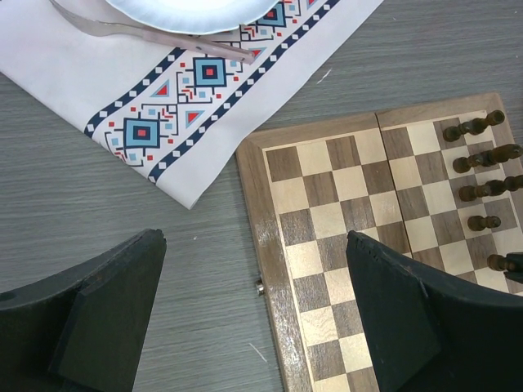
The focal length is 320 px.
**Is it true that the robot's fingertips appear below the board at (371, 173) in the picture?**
yep

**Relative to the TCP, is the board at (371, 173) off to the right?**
yep

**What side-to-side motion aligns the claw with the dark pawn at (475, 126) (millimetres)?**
right by 220 millimetres

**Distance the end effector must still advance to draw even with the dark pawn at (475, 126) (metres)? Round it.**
0.18 metres

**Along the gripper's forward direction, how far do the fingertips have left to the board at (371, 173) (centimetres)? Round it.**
13 centimetres

